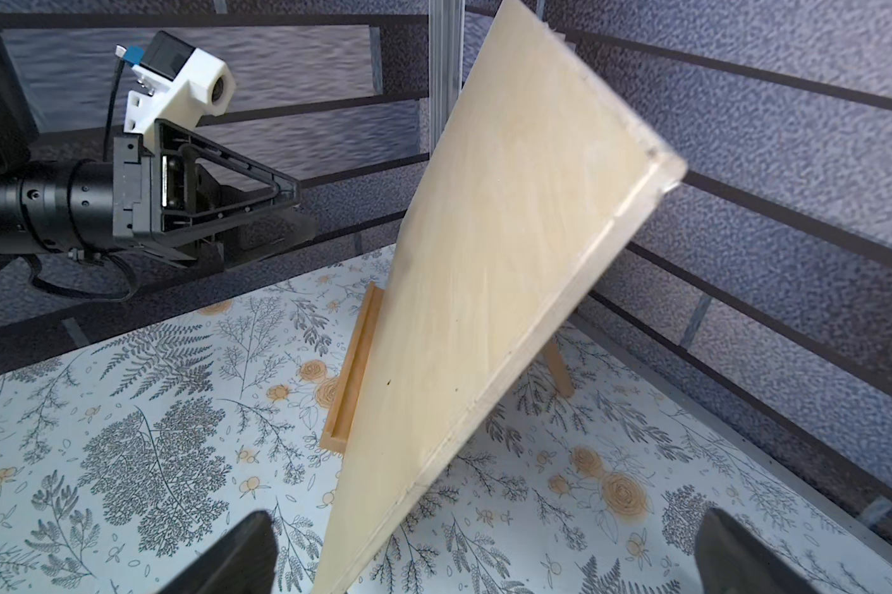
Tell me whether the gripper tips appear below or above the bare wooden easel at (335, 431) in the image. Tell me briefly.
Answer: The gripper tips appear below the bare wooden easel at (335, 431) in the image.
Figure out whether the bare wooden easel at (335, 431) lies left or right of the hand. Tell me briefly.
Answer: Pretty sure it's left.
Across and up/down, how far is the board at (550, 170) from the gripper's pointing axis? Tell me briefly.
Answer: You'd move 0.8 inches right and 2.3 inches up.
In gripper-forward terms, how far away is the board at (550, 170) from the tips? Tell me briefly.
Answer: I'd say 3.1 inches.
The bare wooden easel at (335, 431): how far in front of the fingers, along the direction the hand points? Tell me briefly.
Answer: 9.1 inches ahead.
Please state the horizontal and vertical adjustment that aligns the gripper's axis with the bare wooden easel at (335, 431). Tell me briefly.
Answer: Shift 5.4 inches left and 7.6 inches down.
